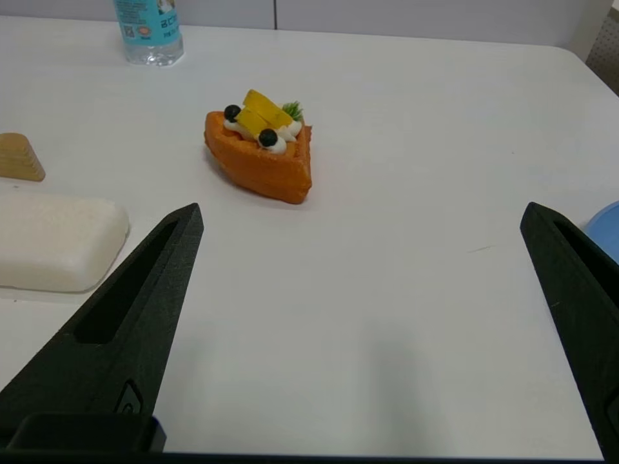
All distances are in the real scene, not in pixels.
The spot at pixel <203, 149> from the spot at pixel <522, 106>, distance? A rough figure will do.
33 cm

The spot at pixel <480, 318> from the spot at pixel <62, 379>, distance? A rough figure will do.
22 cm

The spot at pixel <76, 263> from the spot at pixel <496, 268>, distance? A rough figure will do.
25 cm

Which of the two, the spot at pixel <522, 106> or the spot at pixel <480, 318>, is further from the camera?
the spot at pixel <522, 106>

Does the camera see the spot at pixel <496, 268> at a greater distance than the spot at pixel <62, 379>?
yep

